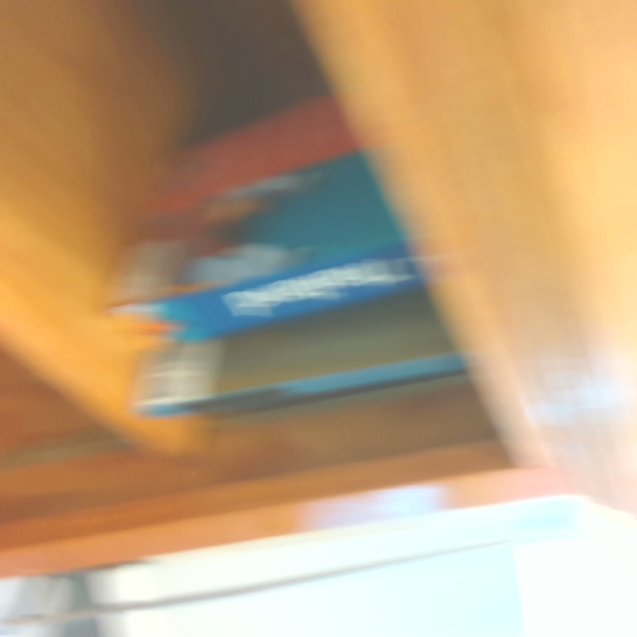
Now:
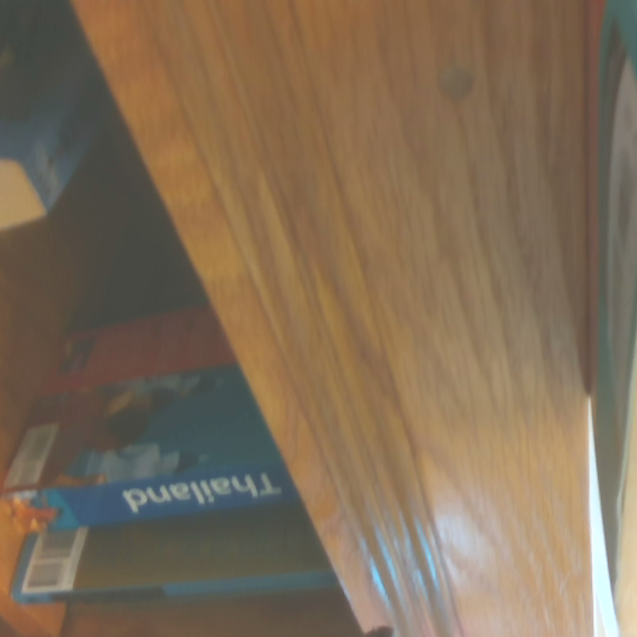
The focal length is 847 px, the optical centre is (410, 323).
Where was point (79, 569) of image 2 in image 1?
[211, 377]
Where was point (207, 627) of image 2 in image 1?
[346, 429]
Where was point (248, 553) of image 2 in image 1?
[376, 347]
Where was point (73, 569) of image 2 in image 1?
[203, 380]
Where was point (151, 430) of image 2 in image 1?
[259, 231]
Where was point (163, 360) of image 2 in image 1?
[261, 163]
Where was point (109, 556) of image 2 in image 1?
[237, 364]
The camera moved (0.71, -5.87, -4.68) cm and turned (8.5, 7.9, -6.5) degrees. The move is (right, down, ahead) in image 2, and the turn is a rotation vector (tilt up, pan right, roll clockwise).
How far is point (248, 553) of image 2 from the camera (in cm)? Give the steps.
In image 1: (376, 347)
Lens distortion: small
Without the rotation = (376, 347) rotated by (-8.5, -7.9, 6.5) degrees = (246, 465)
Parallax in y = 465 − 553 = -88 px
Pixels from centre = 465 − 323 = 142 px
Depth = (focal length × move down − pixels from centre × move ahead) / parallax = (847 × (-5.87) − 142 × (-4.68)) / (-88) = (-4971.89 − (-664.56)) / (-88) = -4307.33 / (-88) = 48.9 cm
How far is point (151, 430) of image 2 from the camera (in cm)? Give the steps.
In image 1: (259, 231)
Lens distortion: small
Without the rotation = (259, 231) rotated by (-8.5, -7.9, 6.5) degrees = (141, 332)
Parallax in y = 332 − 430 = -98 px
Pixels from centre = 332 − 323 = 9 px
Depth = (focal length × move down − pixels from centre × move ahead) / parallax = (847 × (-5.87) − 9 × (-4.68)) / (-98) = (-4971.89 − (-42.12)) / (-98) = -4929.77 / (-98) = 50.3 cm
